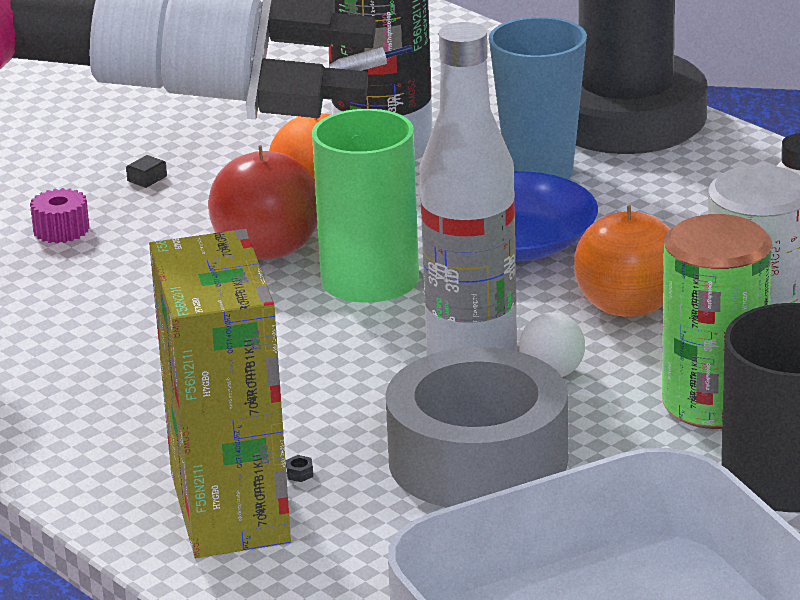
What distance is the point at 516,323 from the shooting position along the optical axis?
1761 millimetres

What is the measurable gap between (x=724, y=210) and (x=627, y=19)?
33.9 centimetres

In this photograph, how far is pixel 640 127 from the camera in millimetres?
2003

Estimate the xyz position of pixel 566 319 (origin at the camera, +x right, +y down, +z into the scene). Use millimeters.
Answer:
(107, 13, 1727)

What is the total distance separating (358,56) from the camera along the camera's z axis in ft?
5.358

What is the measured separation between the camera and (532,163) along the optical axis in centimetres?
196.6

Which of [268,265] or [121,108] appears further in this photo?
[121,108]

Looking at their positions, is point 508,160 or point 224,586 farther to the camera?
point 508,160

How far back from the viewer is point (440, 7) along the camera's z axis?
227.0 centimetres

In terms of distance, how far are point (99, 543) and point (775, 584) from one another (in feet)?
1.316

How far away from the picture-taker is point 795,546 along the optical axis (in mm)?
1473

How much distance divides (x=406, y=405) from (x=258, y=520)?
0.397ft

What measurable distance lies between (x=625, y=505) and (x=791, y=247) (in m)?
0.231

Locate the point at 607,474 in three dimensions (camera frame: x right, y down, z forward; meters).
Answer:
(0.120, 0.101, 1.547)

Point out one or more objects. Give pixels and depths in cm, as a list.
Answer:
- plug (368, 59): 163.3 cm

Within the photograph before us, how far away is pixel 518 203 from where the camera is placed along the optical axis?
1937mm

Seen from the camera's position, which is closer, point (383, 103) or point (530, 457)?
point (530, 457)

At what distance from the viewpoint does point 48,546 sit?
161.6 cm
